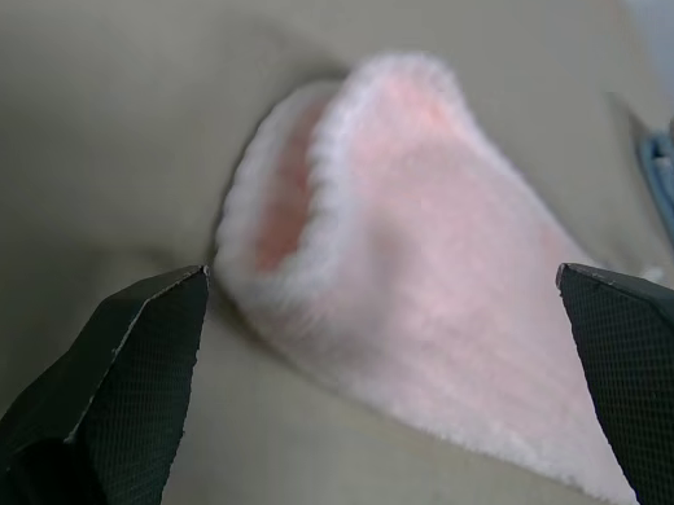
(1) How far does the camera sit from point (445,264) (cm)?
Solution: 17.0 cm
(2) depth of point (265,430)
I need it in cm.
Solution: 11.2 cm
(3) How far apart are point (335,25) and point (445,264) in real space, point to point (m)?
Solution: 0.098 m
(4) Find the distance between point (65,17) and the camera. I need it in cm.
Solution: 11.1 cm
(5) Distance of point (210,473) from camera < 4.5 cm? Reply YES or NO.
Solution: NO
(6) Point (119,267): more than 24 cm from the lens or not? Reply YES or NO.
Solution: NO
